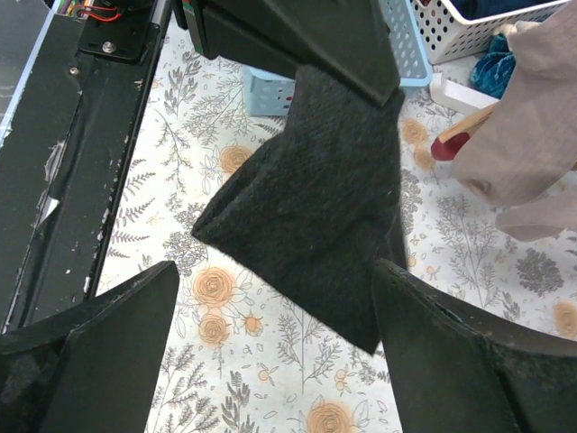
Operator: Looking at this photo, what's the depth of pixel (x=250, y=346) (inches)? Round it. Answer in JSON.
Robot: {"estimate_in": 15}
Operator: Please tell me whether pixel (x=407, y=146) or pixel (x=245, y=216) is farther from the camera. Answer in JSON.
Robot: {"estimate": "pixel (x=407, y=146)"}
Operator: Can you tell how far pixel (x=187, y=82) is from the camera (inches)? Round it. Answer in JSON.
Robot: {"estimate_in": 19}
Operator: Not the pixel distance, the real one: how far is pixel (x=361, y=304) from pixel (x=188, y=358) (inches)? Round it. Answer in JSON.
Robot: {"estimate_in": 11}
